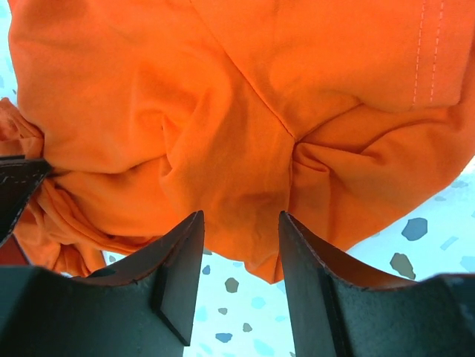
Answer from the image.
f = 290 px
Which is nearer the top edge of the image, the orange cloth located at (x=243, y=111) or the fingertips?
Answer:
The orange cloth located at (x=243, y=111).
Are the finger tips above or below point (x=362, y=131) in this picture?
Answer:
Below.
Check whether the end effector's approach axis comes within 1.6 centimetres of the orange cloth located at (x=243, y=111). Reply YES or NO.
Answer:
NO.
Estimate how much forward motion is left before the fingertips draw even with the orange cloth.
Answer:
4.2 centimetres.
